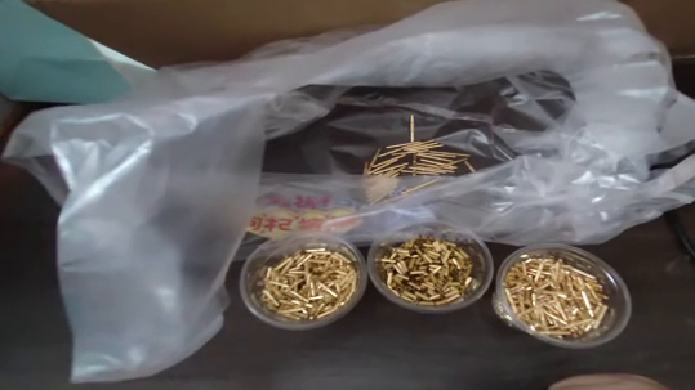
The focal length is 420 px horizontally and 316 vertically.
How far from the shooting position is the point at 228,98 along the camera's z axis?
11.5 cm

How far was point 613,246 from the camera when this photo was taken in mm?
278

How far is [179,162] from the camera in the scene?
11.9cm

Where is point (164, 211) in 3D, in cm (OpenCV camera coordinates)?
(-5.1, 0.6, 12.4)

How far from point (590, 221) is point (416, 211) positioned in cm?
10.7

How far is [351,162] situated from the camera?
32.6cm

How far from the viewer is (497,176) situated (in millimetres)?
282

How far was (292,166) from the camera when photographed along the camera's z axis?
0.347 m

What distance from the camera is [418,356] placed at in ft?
0.814

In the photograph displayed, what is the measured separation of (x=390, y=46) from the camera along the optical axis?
0.375 feet

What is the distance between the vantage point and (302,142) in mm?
339

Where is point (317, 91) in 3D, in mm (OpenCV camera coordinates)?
(-21, -105, 309)

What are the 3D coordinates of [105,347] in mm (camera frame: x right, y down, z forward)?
(-74, 62, 139)
